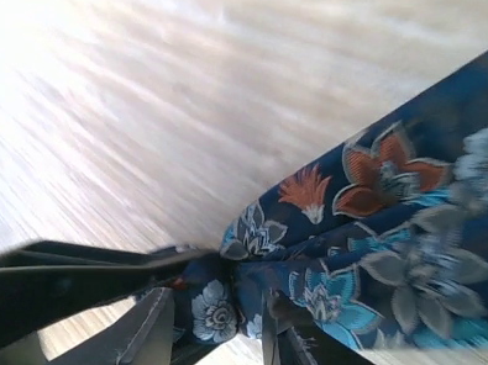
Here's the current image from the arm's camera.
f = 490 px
What is the distance that the fingertips are from the navy floral fabric necktie at 457,227? That's about 7.1 cm.
